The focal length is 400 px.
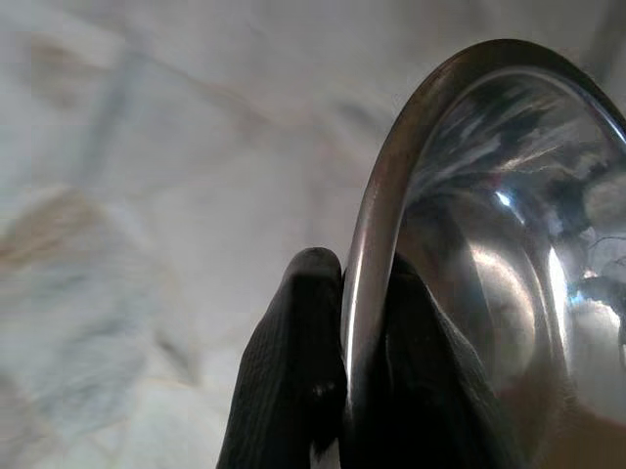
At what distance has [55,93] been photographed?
2.834ft

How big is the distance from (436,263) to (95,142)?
35.29 inches

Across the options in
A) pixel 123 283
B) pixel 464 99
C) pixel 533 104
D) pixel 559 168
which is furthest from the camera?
pixel 123 283

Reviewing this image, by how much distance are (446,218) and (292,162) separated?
2.276ft

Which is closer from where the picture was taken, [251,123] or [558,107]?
[558,107]

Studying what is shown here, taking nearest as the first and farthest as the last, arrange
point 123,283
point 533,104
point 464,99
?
point 464,99
point 533,104
point 123,283

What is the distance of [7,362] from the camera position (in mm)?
790

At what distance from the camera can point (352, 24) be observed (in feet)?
2.78

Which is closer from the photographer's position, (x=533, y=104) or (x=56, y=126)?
(x=533, y=104)

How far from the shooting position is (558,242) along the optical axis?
0.16 metres

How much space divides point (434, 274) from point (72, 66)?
1015mm

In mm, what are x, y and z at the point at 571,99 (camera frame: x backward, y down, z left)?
(-120, -42, -79)

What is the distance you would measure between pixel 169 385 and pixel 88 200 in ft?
1.38

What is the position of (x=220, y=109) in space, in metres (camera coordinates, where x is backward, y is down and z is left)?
(-0.835, -0.269, 0.200)

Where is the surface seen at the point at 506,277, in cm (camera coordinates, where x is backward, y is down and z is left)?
(-15.5, 1.6, -7.5)

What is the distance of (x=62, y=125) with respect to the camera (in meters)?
0.85

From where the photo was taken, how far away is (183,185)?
2.679 feet

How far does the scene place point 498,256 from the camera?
153 mm

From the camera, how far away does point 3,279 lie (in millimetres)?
819

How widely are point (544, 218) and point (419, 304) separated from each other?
0.371 feet

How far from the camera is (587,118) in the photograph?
0.12 metres

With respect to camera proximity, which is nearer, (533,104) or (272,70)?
(533,104)

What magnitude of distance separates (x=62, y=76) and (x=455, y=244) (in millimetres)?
1015
